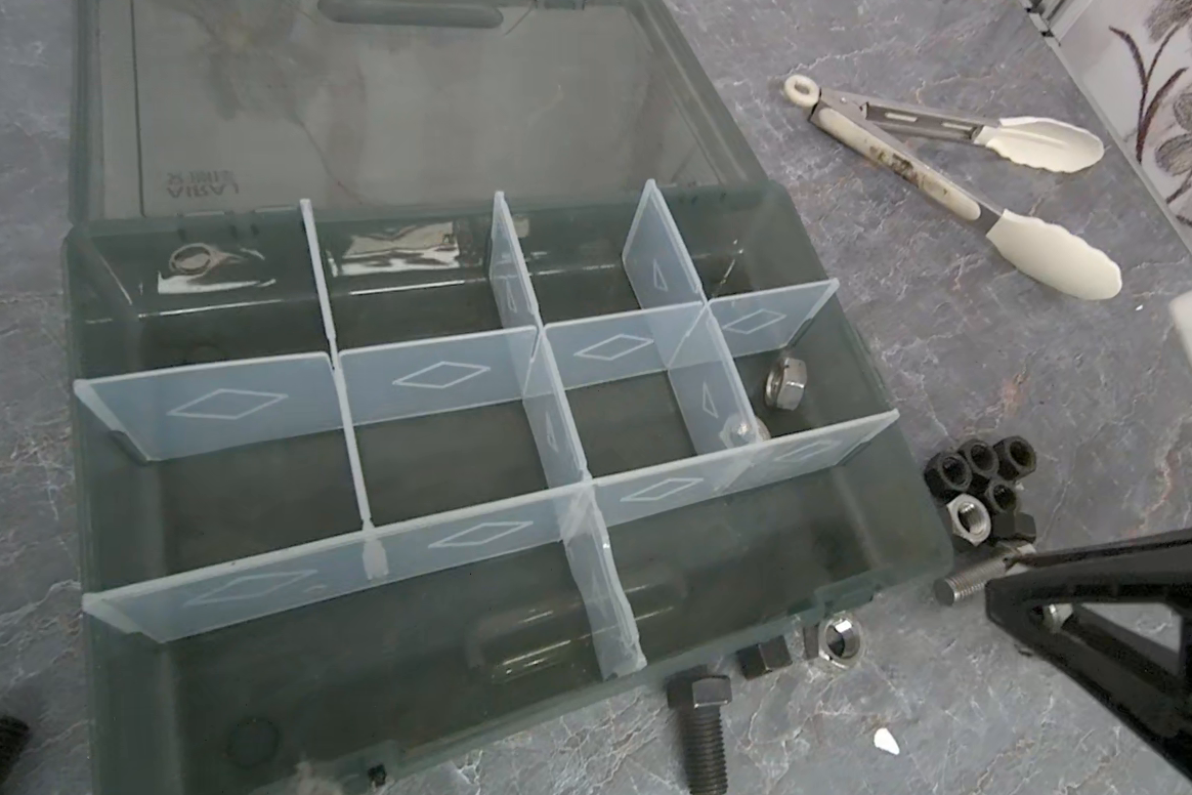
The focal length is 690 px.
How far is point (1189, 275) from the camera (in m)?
0.52
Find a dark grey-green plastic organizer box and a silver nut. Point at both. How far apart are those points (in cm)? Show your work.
Dark grey-green plastic organizer box: pixel (443, 274), depth ≈ 31.7 cm
Silver nut: pixel (792, 372), depth ≈ 33.1 cm
Offset across the image ≈ 16.9 cm
Depth offset = 33.1 − 31.7 = 1.4 cm
Distance = √(offset across the image² + depth offset²) = √(16.9² + 1.4²) = 17.0 cm
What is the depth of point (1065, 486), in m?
0.39
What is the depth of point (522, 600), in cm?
27.4
